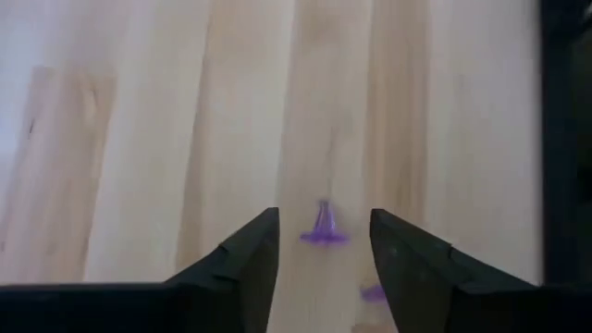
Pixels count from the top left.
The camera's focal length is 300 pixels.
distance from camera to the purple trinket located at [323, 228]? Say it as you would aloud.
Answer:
Fifteen centimetres.
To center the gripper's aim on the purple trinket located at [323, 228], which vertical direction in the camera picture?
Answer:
Down.
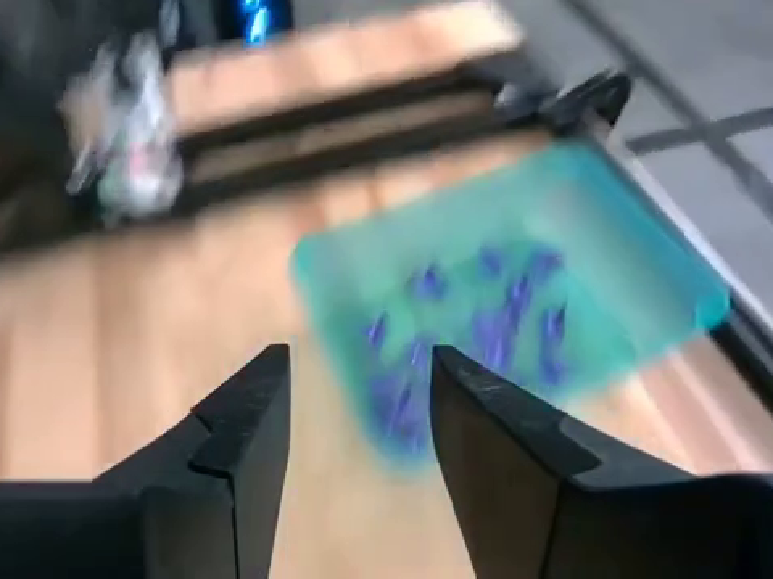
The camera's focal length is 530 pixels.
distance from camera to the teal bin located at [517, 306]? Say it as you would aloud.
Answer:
Thirty-two centimetres.
